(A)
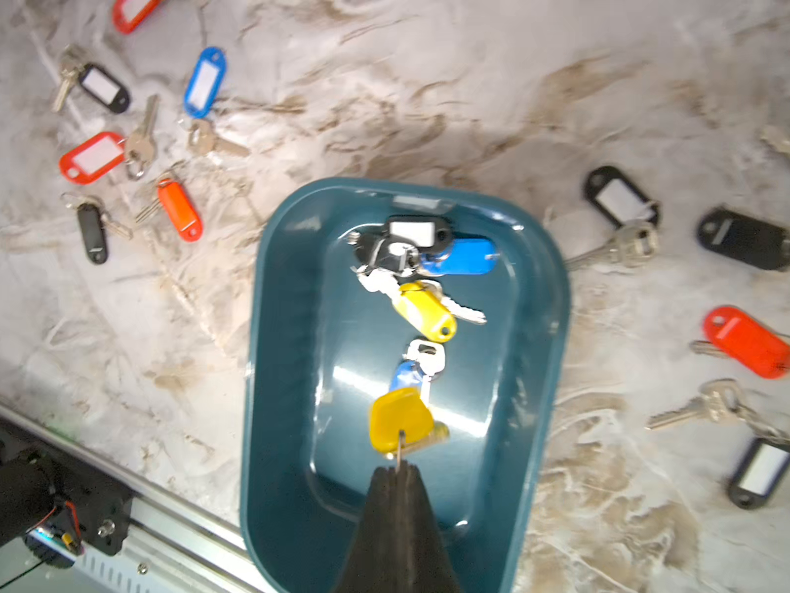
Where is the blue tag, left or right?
left
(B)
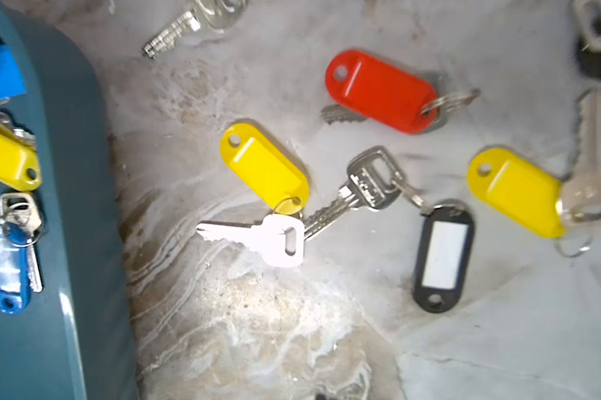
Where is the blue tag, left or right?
left
